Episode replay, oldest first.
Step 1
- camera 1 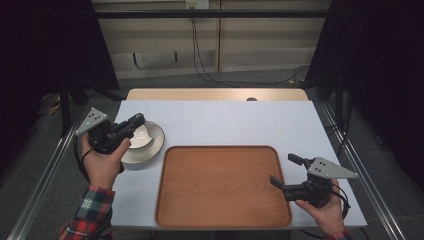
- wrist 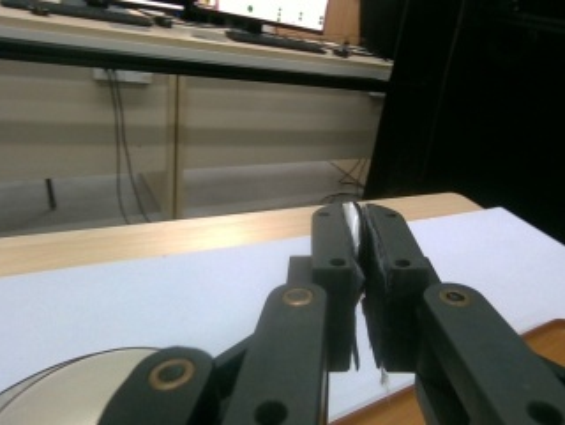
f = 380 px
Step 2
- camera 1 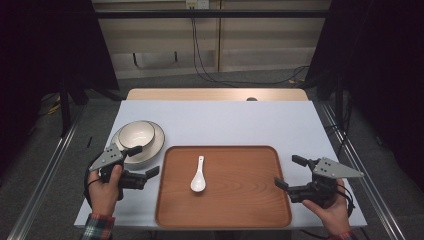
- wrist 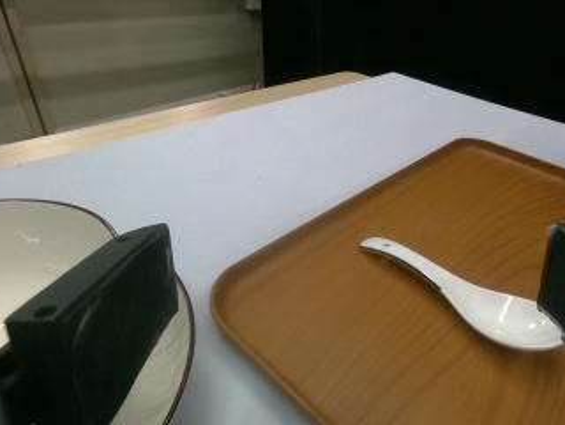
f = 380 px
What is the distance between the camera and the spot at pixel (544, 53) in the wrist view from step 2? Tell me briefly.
I'd say 0.86 meters.
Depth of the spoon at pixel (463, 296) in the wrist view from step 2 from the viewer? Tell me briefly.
Maybe 0.22 meters.
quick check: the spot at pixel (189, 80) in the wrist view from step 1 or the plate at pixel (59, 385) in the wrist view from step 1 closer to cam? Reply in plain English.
The plate at pixel (59, 385) in the wrist view from step 1, it seems.
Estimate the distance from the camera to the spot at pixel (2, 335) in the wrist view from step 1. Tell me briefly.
0.31 meters, roughly.
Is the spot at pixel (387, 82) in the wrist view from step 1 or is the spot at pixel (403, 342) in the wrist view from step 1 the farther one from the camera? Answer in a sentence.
The farther one is the spot at pixel (387, 82) in the wrist view from step 1.
